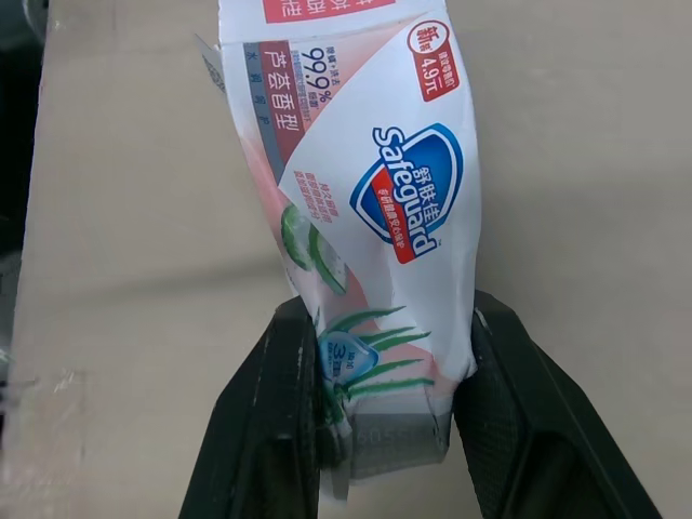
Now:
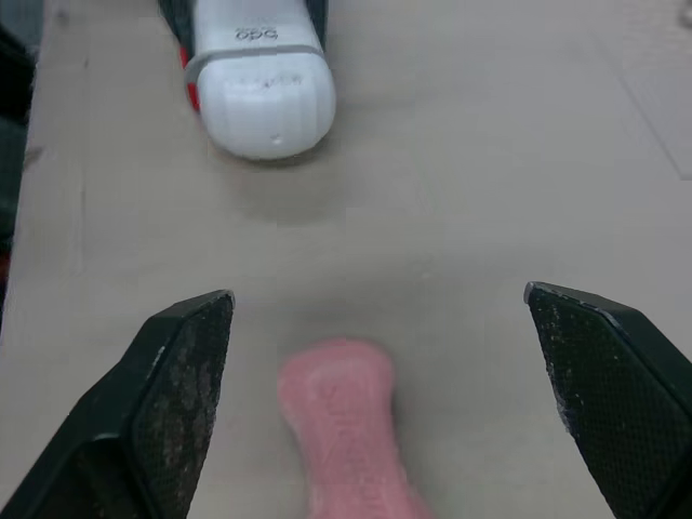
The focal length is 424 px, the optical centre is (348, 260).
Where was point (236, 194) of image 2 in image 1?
out of view
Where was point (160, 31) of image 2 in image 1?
out of view
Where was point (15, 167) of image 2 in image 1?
out of view
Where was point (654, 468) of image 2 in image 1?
on the gripper
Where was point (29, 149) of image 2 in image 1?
out of view
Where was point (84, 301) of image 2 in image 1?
[109, 80]
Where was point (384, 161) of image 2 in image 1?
out of view
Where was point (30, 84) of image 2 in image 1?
out of view
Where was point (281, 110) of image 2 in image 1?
out of view
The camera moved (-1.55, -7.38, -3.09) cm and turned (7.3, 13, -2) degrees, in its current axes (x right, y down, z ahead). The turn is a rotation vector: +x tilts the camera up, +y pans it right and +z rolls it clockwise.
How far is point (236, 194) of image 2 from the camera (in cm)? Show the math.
Match in image 1: out of view, so can't triangulate
Estimated depth: about 21.5 cm
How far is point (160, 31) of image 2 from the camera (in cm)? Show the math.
Match in image 1: out of view, so can't triangulate
Estimated depth: about 26.4 cm
